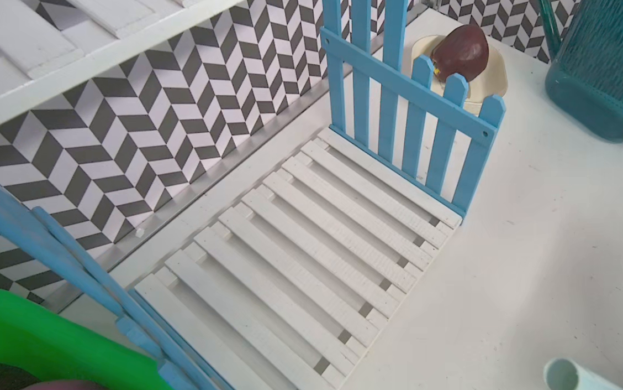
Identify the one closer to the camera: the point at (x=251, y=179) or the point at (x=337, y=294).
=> the point at (x=337, y=294)
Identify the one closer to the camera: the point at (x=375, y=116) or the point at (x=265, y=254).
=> the point at (x=265, y=254)
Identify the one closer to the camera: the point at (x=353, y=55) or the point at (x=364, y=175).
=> the point at (x=353, y=55)
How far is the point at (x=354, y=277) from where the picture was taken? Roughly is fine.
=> 39 cm
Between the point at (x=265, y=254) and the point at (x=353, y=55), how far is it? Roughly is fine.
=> 22 cm
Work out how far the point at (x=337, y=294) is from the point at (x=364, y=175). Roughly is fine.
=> 15 cm
